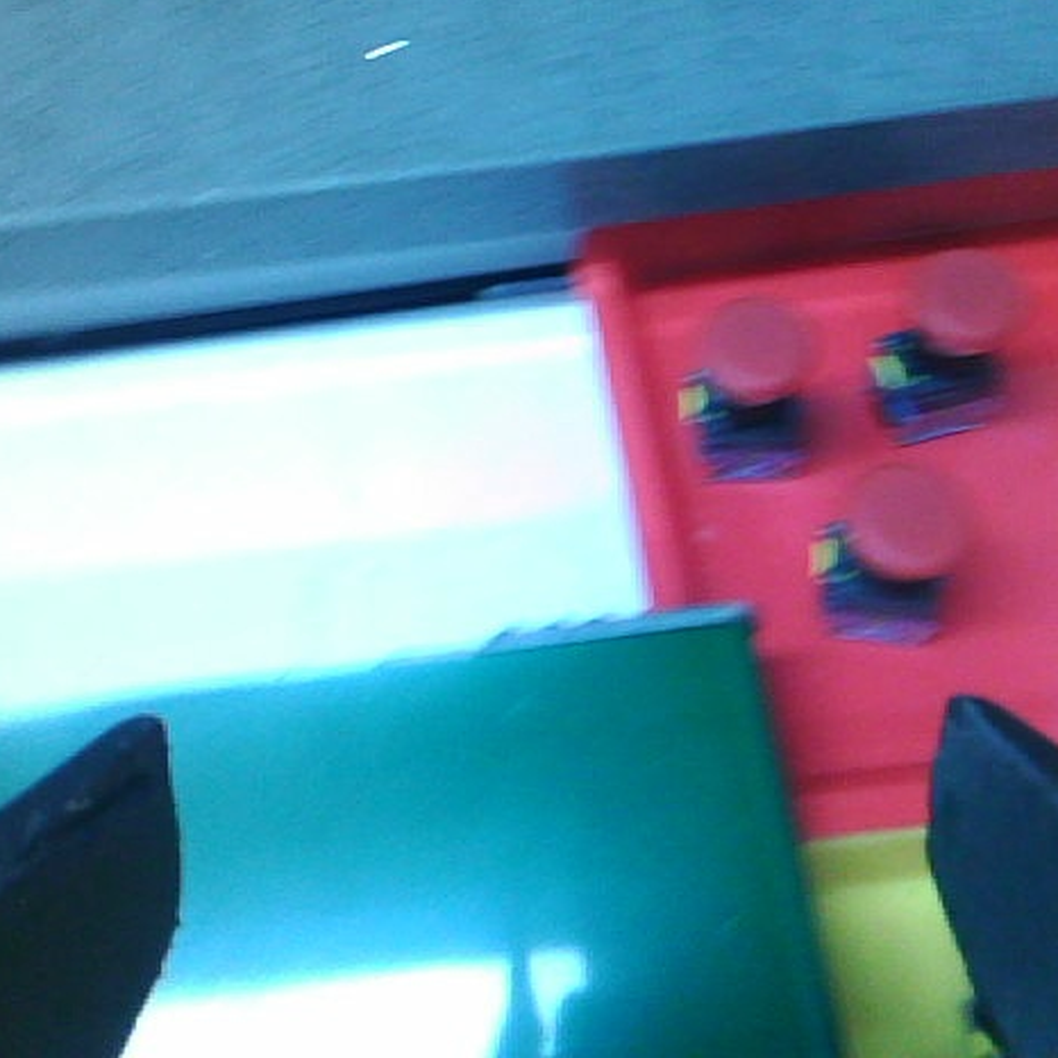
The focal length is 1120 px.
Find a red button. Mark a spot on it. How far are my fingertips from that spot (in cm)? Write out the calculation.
Where the fingertips would meet: at (577, 793), depth ≈ 11.7 cm
Red button: at (761, 348), depth ≈ 36.2 cm
Forward = object depth - fingertip depth = 36.2 - 11.7 = 24.5 cm
Right of the fingertips ≈ 6.6 cm
Down from the fingertips ≈ -7.7 cm
Straight-line distance = √(forward² + right² + down²) = √(24.5² + 6.6² + (-7.7)²) = 26.5 cm
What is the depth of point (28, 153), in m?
0.40
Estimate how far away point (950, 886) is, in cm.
11.1
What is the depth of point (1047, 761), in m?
0.10
